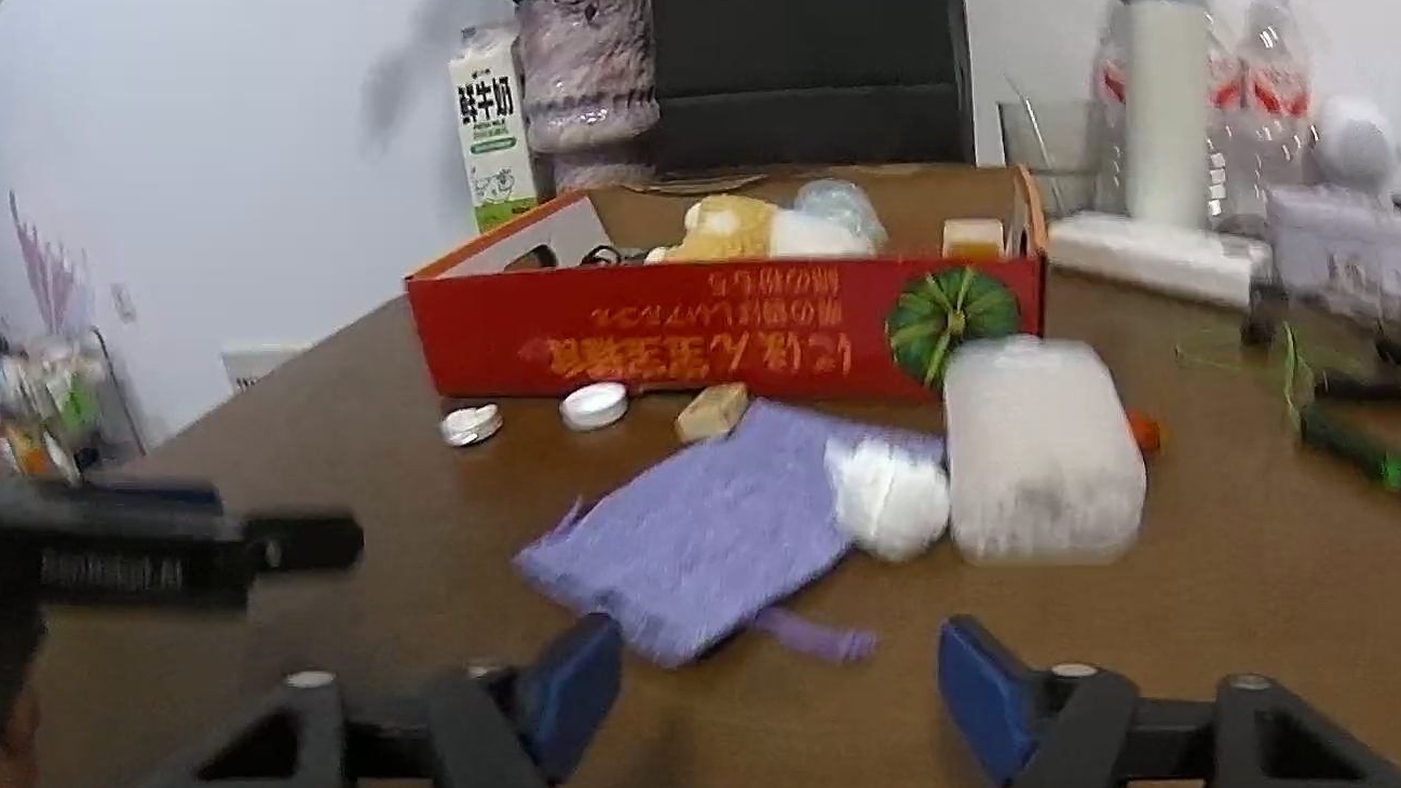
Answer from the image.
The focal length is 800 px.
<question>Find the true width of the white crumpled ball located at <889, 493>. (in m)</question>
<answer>About 0.039 metres</answer>
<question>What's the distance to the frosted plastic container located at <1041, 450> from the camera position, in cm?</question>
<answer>About 25.1 centimetres</answer>
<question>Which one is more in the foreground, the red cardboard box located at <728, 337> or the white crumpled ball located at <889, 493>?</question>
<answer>The white crumpled ball</answer>
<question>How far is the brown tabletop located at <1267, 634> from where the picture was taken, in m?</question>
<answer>About 0.208 metres</answer>
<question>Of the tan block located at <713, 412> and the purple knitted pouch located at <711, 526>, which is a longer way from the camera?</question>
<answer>The tan block</answer>
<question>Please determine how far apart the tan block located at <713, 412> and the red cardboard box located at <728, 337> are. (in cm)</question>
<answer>About 4.0 centimetres</answer>
